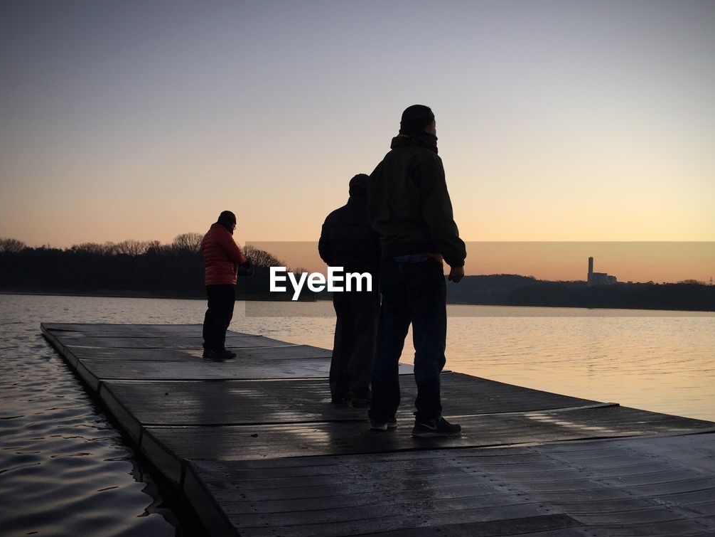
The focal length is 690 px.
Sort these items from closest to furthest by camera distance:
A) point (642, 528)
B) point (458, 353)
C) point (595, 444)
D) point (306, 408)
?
1. point (642, 528)
2. point (595, 444)
3. point (306, 408)
4. point (458, 353)

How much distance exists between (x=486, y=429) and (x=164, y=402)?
297 centimetres

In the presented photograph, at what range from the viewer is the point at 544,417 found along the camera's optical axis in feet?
19.3

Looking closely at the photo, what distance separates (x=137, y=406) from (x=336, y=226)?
7.65 feet

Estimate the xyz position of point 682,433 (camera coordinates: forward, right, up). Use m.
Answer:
(5.11, 2.44, -1.24)

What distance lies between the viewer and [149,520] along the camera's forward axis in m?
4.13

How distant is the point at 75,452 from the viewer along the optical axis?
5809 mm

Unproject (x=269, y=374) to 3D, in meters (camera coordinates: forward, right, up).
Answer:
(8.84, -1.11, -1.35)

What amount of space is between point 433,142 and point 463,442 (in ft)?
6.61

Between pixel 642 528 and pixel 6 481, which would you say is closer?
pixel 642 528

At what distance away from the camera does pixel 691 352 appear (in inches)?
995

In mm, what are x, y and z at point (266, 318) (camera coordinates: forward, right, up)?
(52974, -6927, -3848)

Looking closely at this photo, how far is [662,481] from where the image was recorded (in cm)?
380

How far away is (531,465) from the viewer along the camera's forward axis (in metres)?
4.05

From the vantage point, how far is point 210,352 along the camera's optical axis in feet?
34.8

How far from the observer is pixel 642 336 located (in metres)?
37.8

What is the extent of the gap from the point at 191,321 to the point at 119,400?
100 feet

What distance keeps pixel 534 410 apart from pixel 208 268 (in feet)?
18.1

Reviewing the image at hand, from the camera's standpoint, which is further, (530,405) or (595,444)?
(530,405)

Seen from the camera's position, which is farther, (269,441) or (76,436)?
(76,436)

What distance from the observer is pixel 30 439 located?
6.25 meters

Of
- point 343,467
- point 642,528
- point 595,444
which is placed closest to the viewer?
point 642,528

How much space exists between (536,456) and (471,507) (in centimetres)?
112
